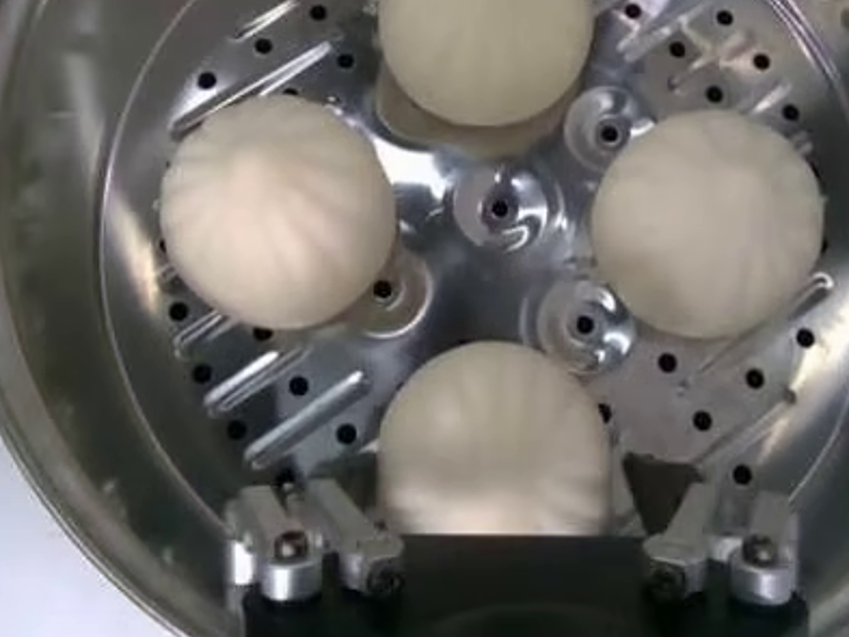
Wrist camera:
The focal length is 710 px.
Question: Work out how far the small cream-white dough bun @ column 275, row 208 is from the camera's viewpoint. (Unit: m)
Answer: Approximately 0.202 metres.

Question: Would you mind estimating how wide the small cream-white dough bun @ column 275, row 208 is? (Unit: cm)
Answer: Maybe 7.0 centimetres.

